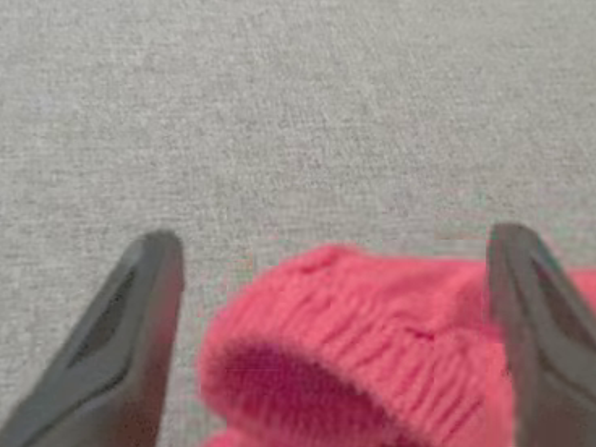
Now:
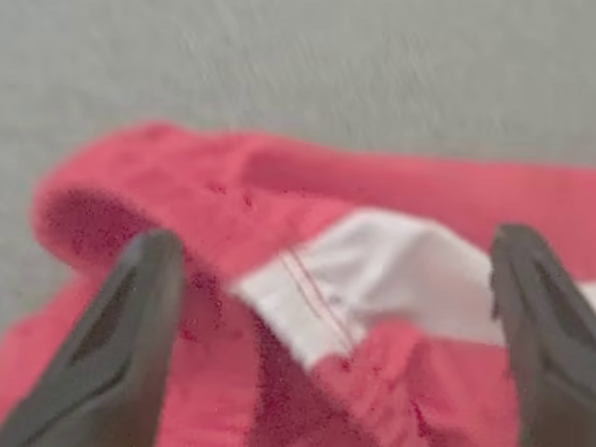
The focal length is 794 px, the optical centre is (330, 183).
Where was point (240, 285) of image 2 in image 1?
out of view
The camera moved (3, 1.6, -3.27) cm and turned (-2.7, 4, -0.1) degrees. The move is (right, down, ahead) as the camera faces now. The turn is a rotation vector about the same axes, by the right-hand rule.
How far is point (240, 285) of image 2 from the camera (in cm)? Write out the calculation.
Match in image 1: out of view, so can't triangulate
Estimated depth ≈ 13.8 cm
